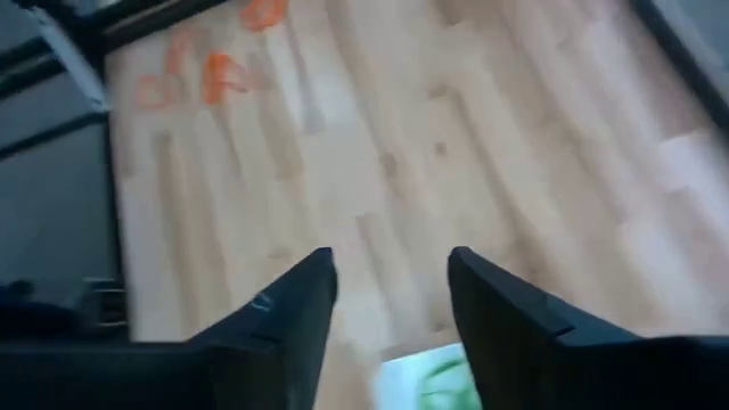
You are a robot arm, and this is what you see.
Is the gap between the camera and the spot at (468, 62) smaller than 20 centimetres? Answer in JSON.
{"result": false}

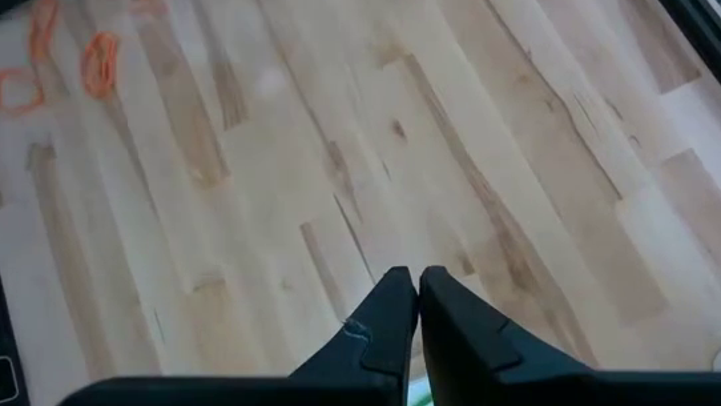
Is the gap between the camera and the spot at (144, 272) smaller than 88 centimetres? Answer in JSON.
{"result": true}

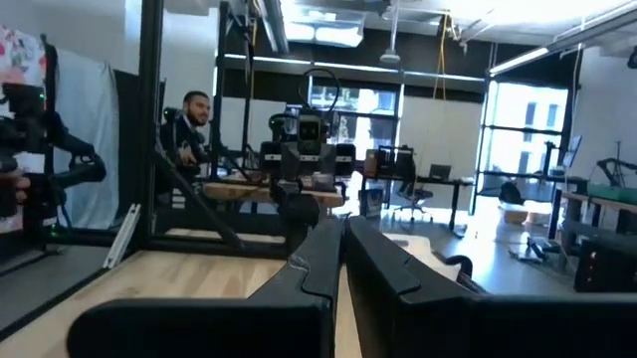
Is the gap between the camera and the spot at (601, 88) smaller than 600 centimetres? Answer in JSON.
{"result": true}

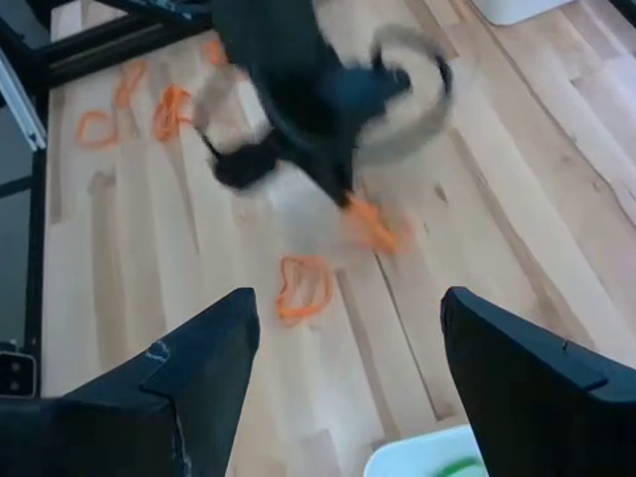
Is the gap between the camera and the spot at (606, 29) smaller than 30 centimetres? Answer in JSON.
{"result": false}

